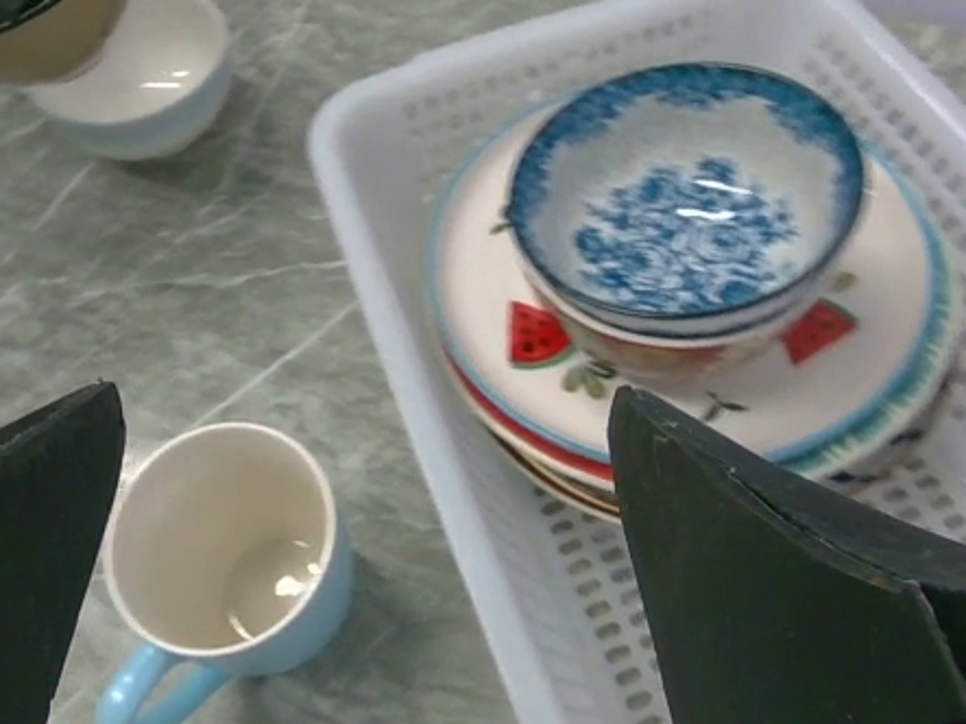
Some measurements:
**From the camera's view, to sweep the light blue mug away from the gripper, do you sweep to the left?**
yes

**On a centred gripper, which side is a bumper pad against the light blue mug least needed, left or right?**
right

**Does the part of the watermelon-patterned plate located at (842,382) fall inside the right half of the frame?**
yes

